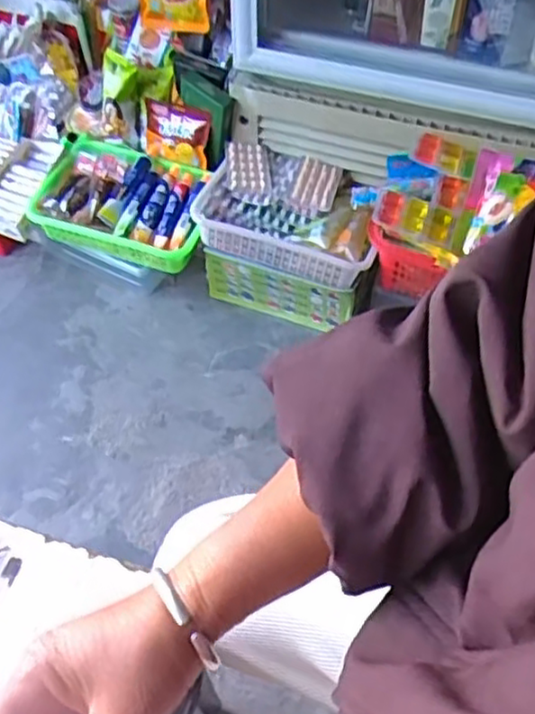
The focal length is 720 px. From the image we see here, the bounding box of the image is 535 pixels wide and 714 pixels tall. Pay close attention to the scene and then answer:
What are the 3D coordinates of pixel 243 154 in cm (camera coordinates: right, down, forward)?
(-3.6, -30.5, 110.0)

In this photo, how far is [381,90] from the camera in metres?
1.023

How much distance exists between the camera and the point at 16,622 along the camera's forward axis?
0.458 meters

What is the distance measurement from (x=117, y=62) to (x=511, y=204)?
2.067 ft

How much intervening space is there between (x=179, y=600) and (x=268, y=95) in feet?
2.929

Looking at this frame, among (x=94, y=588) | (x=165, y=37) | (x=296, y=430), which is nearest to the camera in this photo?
(x=296, y=430)

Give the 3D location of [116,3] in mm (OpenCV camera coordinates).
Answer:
(-251, -586, 1216)

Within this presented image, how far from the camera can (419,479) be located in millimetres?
311

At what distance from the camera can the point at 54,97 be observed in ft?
4.030

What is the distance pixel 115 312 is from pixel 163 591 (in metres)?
0.862

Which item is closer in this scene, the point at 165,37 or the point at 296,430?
the point at 296,430

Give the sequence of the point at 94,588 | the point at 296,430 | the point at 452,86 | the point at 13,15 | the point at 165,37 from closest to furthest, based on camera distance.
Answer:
the point at 296,430 < the point at 94,588 < the point at 452,86 < the point at 165,37 < the point at 13,15

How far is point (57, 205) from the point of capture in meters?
1.097

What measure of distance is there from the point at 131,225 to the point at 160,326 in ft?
0.532

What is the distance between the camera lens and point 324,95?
1053 millimetres

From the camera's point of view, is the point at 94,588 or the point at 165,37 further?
the point at 165,37

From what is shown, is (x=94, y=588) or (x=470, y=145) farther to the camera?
(x=470, y=145)

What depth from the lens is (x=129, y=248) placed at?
1.079m

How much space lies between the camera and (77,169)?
115.6 cm

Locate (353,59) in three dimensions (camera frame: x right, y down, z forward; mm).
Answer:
(120, -416, 1027)

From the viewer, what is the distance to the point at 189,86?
109.4cm

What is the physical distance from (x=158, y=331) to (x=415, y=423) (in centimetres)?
85.8

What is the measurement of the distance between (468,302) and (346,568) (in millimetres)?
133
